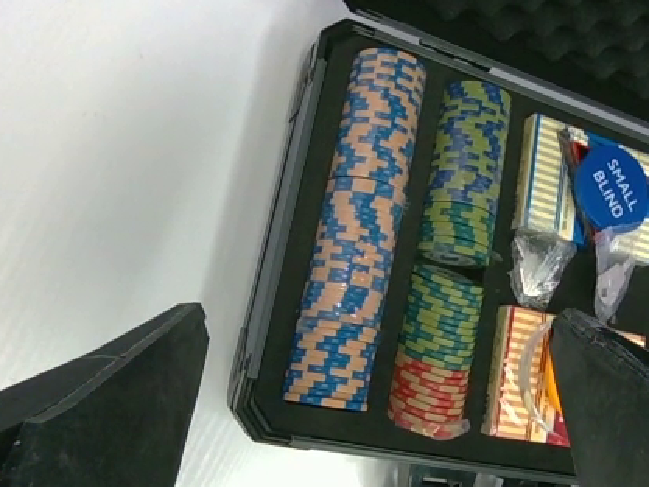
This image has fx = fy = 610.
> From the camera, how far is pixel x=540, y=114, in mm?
328
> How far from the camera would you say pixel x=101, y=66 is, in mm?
320
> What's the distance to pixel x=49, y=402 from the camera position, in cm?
9.0
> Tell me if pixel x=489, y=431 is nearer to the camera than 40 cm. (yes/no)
Yes.
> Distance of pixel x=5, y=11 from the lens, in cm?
31.1
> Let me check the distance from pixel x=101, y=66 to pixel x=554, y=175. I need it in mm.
244
